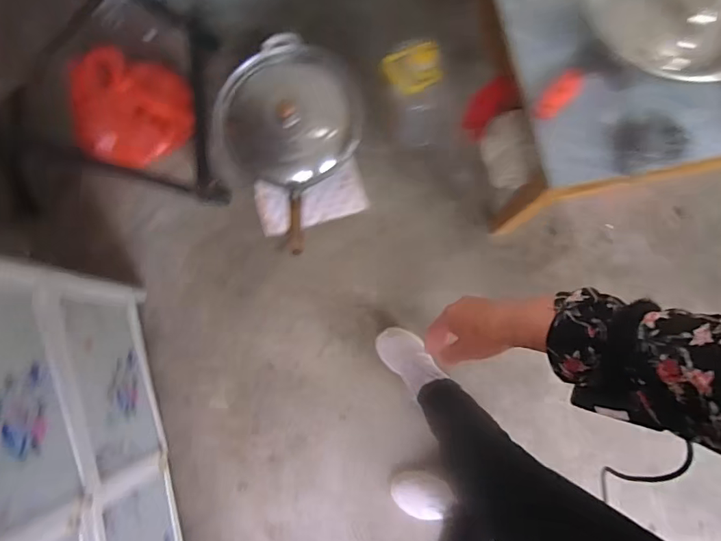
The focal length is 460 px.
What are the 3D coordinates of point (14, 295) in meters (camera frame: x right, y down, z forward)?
(-0.526, 0.038, 0.696)

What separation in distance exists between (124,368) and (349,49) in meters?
1.13

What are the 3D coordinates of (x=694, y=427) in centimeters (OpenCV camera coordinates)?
(21.3, 10.0, 29.3)

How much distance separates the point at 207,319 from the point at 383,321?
434 mm

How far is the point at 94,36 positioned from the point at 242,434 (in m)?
1.03

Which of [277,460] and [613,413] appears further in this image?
[277,460]

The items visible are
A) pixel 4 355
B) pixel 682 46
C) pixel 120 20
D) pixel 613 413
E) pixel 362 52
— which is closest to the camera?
pixel 613 413

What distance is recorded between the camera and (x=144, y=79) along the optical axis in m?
1.08

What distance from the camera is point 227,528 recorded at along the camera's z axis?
104.4cm

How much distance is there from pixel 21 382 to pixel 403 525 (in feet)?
2.72

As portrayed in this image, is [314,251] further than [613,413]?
Yes

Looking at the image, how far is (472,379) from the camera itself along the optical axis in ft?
3.67

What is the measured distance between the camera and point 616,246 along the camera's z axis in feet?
3.86

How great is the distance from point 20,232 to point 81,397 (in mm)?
530

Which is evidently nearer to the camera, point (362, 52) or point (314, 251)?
point (314, 251)

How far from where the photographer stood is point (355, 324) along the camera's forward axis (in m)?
1.14

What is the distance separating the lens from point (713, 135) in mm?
706

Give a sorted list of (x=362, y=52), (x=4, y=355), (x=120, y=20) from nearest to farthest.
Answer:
(x=4, y=355) → (x=120, y=20) → (x=362, y=52)

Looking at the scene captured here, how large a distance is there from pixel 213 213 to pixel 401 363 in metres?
0.60

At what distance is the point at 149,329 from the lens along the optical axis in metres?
1.13

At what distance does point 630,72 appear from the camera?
73.2cm

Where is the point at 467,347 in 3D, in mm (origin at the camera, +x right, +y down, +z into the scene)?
(100, 73, 432)

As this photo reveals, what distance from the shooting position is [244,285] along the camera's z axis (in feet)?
3.75
